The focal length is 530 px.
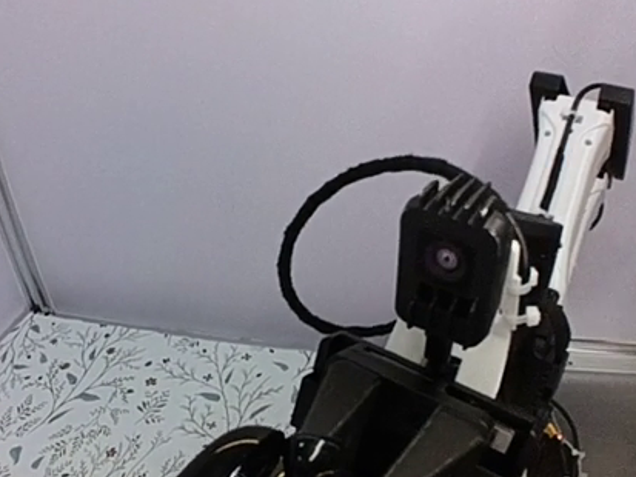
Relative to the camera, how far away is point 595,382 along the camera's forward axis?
0.605m

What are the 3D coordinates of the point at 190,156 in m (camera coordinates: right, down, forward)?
(-0.166, -0.109, 0.669)

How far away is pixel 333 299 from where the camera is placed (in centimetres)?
72.5

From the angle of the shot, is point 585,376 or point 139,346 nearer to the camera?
point 585,376

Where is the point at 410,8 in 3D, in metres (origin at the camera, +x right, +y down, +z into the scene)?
(0.104, -0.245, 0.524)

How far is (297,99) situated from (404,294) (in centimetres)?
45.9

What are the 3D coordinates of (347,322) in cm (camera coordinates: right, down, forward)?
(4.2, 11.8, 73.5)

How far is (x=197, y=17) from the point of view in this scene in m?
0.575

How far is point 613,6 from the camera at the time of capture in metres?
0.466

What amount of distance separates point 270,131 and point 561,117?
0.350m

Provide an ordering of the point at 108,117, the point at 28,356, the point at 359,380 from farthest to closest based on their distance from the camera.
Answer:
the point at 28,356 → the point at 108,117 → the point at 359,380

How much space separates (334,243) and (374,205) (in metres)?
0.078

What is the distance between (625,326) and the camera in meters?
0.637

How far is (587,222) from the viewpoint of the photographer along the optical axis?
43.1cm

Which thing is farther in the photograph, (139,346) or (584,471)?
(139,346)

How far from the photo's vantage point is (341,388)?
0.615ft

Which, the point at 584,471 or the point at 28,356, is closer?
the point at 584,471

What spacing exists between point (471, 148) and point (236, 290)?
1.264 ft

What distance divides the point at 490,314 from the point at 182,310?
27.23 inches

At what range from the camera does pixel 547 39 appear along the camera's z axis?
1.650 ft

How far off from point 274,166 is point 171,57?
0.189 metres

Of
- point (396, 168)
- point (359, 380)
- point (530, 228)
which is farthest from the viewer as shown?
point (530, 228)

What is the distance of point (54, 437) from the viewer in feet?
1.871
